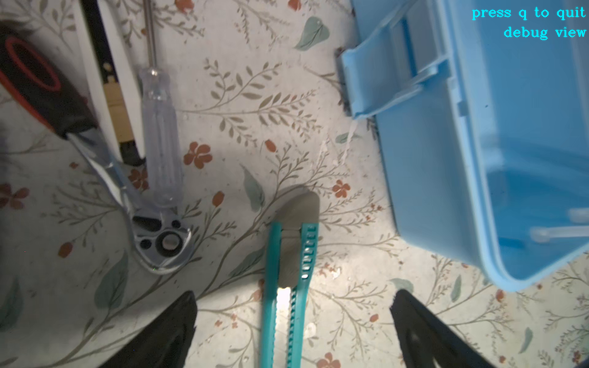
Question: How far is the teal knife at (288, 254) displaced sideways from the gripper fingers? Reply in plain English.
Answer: 0.3 centimeters to the left.

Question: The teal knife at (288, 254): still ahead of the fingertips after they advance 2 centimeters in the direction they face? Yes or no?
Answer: Yes.

